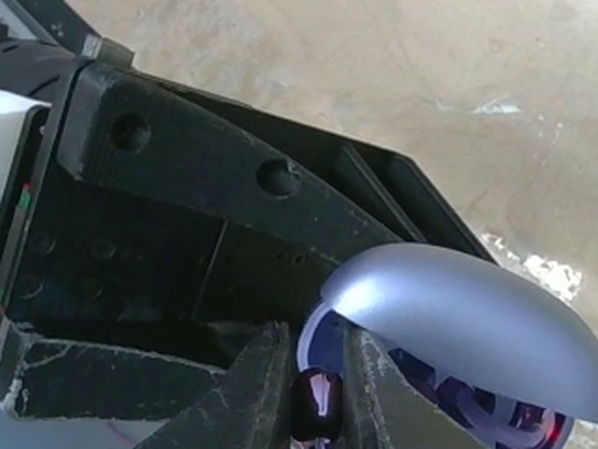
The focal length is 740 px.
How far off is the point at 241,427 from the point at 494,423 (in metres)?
0.08

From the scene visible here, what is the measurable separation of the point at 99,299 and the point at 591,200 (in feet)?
0.78

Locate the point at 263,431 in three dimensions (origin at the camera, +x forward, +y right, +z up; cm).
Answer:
(8.9, -0.4, -2.5)

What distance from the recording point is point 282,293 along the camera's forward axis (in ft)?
0.65

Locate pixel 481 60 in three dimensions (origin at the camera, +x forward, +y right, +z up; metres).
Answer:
(0.363, 0.091, 0.081)

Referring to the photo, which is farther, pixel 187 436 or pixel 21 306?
pixel 21 306

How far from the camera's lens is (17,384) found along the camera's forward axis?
0.16 m

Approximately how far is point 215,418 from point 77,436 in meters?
0.51

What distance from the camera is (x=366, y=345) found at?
12.5 cm

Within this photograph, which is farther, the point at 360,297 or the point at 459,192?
the point at 459,192

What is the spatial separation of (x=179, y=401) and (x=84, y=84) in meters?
0.07

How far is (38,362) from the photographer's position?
0.511 feet

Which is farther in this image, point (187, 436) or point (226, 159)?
point (226, 159)

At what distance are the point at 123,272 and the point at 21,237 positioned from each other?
2.5 centimetres

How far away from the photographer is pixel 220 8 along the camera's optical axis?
484 millimetres

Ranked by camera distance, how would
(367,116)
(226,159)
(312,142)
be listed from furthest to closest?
(367,116) > (312,142) > (226,159)

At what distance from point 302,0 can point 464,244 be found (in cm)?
28.8

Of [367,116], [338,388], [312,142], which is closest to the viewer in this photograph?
[338,388]

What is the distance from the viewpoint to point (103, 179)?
148 mm

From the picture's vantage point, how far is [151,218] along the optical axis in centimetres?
17.1

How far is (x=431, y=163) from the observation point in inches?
14.94

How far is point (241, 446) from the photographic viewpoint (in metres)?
0.08

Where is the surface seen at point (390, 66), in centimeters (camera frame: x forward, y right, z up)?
(39.8, 4.9, 8.5)
